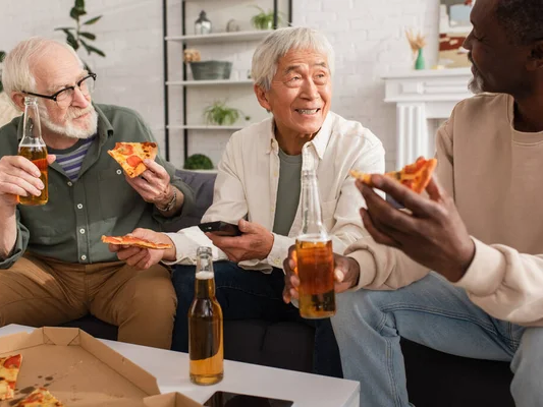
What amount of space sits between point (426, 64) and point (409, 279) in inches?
153

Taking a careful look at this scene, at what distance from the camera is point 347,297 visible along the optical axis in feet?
5.26

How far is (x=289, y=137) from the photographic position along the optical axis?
2.22 meters

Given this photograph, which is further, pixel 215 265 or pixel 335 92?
pixel 335 92

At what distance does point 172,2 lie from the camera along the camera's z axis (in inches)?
233

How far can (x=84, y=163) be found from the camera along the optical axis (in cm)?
224

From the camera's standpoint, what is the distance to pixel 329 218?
6.85 ft

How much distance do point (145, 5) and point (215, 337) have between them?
17.5ft

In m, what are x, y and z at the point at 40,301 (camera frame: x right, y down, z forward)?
(-0.77, 0.33, 2.10)

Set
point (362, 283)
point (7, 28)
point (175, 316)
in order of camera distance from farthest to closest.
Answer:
point (7, 28)
point (175, 316)
point (362, 283)

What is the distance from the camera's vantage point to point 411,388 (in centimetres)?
177

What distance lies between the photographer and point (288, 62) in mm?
2151

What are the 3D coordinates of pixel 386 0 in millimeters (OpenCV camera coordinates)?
(943, -1665, 5155)

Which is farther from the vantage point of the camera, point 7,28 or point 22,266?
point 7,28

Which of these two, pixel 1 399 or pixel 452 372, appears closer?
pixel 1 399

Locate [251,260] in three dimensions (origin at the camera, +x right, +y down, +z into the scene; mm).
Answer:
(-67, 190, 2080)

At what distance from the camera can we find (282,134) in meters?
2.25

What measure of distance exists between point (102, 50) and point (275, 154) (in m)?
4.60

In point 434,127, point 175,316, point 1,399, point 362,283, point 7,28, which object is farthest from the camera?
point 7,28

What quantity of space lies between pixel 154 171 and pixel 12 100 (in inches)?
27.1

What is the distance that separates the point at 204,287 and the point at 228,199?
925 millimetres

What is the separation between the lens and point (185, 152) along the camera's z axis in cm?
607

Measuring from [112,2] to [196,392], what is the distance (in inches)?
219
